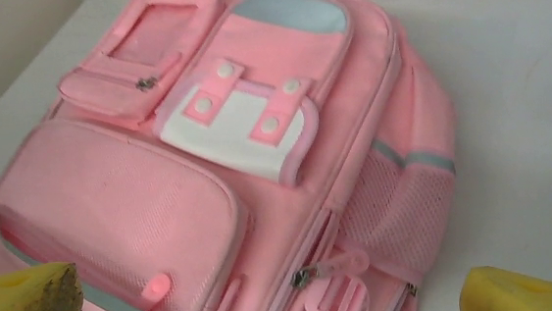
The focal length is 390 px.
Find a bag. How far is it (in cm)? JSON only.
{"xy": [239, 169], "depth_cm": 25.1}
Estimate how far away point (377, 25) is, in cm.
30.7
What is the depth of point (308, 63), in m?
0.28
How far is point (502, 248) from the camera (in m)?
0.28
